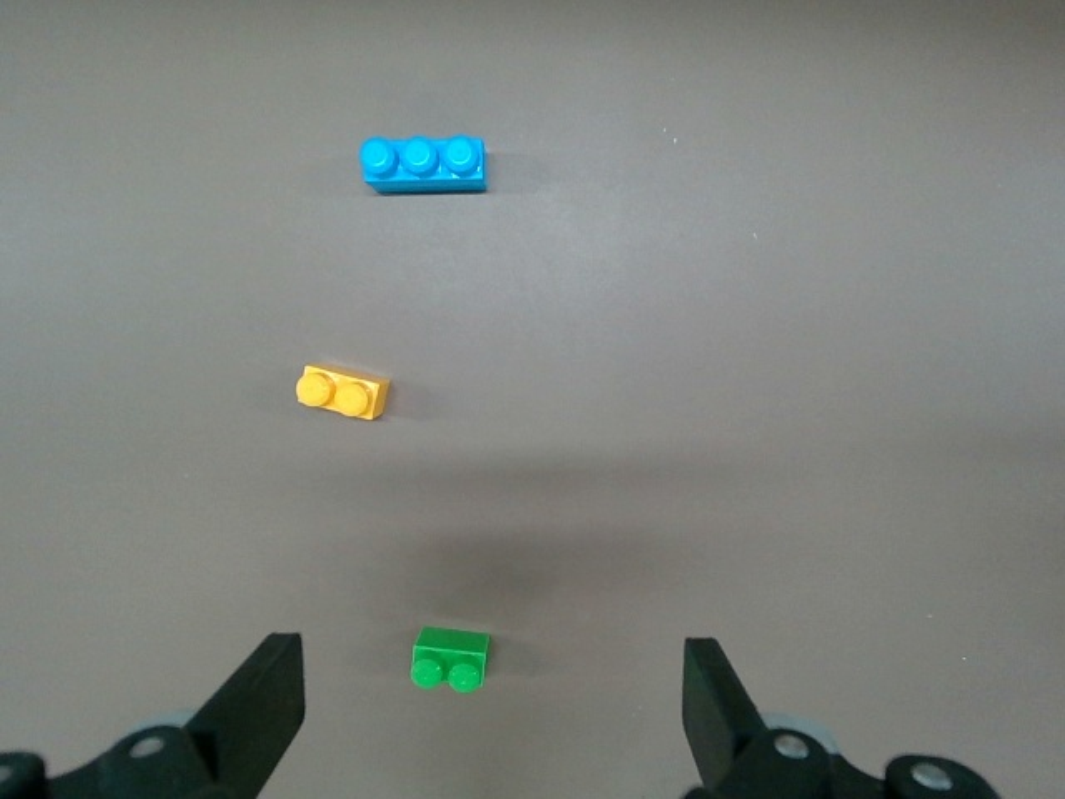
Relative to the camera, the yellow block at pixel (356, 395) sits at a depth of 51.5 cm.
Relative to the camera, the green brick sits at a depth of 54.7 cm.
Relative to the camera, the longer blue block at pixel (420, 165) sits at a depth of 48.9 cm.
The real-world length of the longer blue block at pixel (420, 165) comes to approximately 9.3 cm.
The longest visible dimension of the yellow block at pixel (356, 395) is 6.9 cm.
